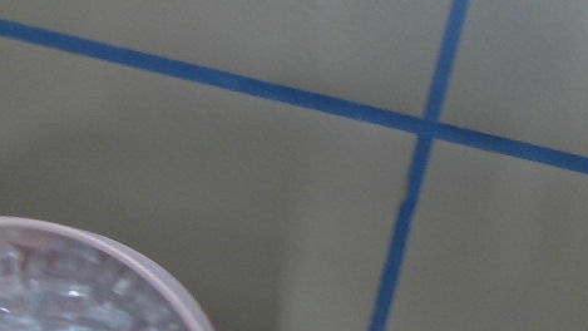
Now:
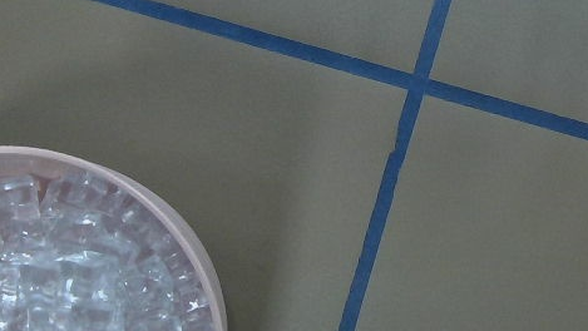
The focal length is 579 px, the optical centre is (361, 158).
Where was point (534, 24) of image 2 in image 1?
[545, 63]
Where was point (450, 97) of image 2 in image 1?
[462, 141]
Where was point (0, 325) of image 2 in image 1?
out of view
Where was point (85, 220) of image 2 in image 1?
[72, 291]
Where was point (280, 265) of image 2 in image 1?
[286, 330]
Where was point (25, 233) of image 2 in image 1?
[5, 310]
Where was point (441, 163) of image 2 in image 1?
[456, 212]
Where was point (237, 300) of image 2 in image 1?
out of view
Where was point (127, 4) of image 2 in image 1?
[116, 56]
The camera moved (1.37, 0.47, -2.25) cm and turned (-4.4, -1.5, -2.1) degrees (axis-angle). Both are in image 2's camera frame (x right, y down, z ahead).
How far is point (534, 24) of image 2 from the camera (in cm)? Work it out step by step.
Same point in image 1: (545, 63)
Lens distortion: small
Without the rotation = (545, 63) rotated by (4.4, 1.5, 2.1) degrees = (569, 23)
Parallax in x = 569 - 534 = 35 px
Pixels from centre = 569 - 361 = 208 px
Depth = (focal length · move right - pixels from centre · move ahead) / parallax = (579 · 1.37 - 208 · (-2.25)) / 35 = (793.23 - (-468)) / 35 = 1261.23 / 35 = 36.0 cm
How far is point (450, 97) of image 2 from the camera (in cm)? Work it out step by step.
Same point in image 1: (462, 141)
Lens distortion: small
Without the rotation = (462, 141) rotated by (4.4, 1.5, 2.1) degrees = (480, 100)
Parallax in x = 480 - 450 = 30 px
Pixels from centre = 480 - 361 = 119 px
Depth = (focal length · move right - pixels from centre · move ahead) / parallax = (579 · 1.37 - 119 · (-2.25)) / 30 = (793.23 - (-267.75)) / 30 = 1060.98 / 30 = 35.4 cm
